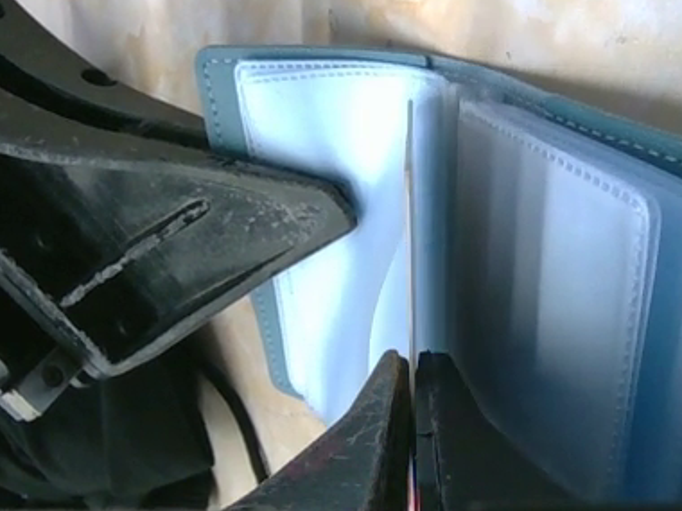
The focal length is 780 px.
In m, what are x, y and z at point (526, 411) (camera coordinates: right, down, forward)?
(0.035, 0.030, 0.144)

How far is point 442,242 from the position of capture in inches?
6.18

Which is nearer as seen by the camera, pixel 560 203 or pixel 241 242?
pixel 560 203

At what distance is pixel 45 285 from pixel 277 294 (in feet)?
0.19

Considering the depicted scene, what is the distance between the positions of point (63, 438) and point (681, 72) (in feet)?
0.94

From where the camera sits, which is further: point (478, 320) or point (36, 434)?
point (36, 434)

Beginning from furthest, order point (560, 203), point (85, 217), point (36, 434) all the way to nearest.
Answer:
point (36, 434)
point (85, 217)
point (560, 203)

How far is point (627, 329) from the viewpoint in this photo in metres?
0.11

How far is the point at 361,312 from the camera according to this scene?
191mm

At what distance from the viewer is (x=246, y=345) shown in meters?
0.30

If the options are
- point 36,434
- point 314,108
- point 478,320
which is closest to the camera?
point 478,320

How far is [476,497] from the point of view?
0.256ft

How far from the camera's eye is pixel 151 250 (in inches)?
7.90

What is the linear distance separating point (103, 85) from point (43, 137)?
0.107 ft

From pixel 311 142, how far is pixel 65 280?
0.07 metres

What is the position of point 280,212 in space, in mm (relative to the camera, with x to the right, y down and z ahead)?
(-13, -10, 183)

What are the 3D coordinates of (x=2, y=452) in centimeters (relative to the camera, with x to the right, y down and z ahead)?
(-14.0, 8.3, 34.4)

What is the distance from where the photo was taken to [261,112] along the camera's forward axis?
0.18m

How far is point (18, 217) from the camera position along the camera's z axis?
0.20m

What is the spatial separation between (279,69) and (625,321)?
96 millimetres

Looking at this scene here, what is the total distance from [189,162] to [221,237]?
0.02 metres

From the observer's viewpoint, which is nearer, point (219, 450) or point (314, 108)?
point (314, 108)

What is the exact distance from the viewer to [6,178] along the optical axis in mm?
203
